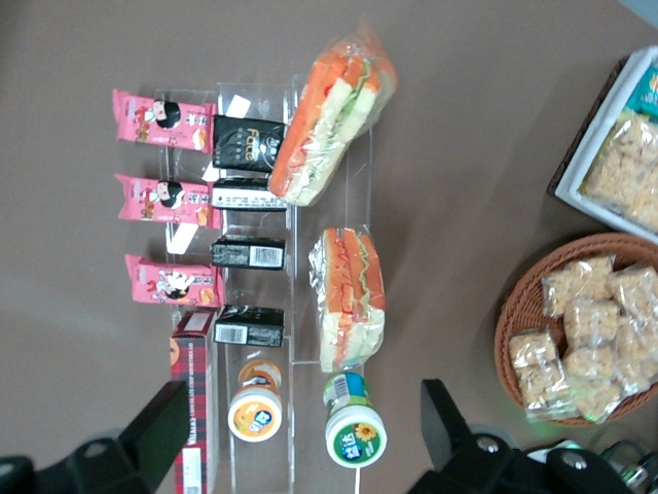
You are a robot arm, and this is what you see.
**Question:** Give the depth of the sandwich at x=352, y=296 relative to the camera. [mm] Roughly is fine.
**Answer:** 317 millimeters.

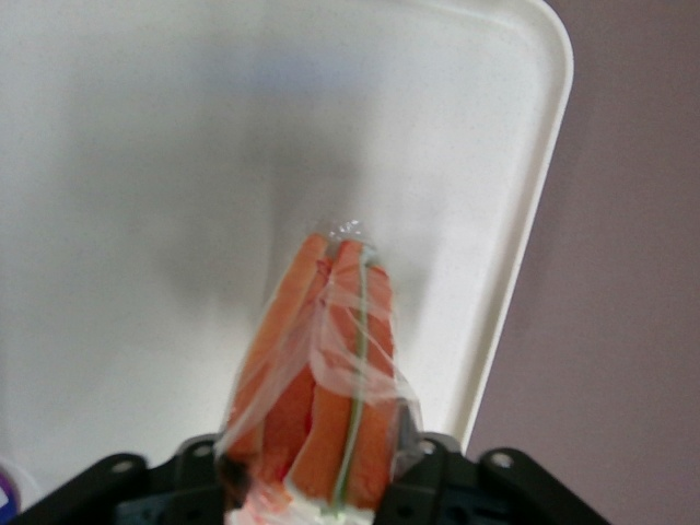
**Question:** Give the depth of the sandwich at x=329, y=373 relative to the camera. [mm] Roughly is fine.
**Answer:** 117 millimeters.

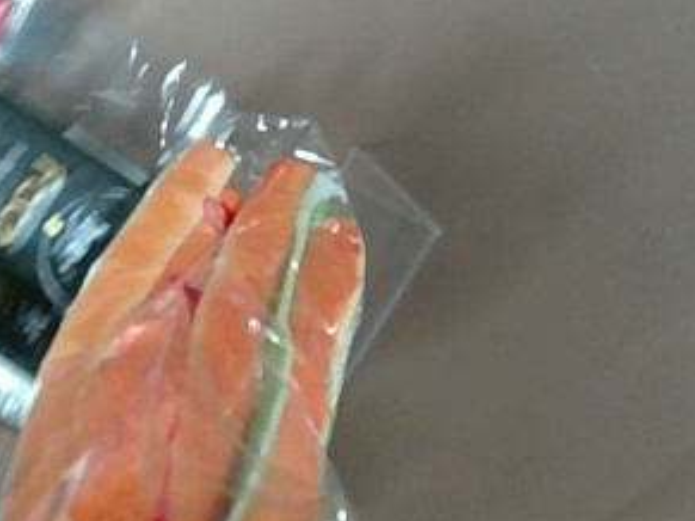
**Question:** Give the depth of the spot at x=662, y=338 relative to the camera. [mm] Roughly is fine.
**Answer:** 479 millimeters.

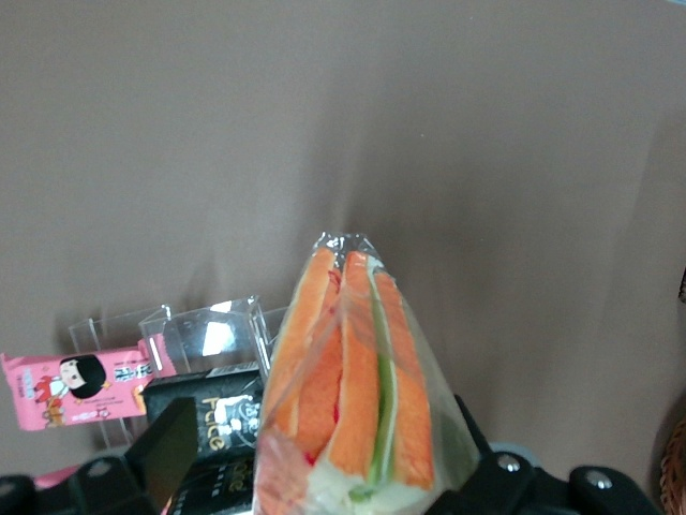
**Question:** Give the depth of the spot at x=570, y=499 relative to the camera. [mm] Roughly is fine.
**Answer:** 91 millimeters.

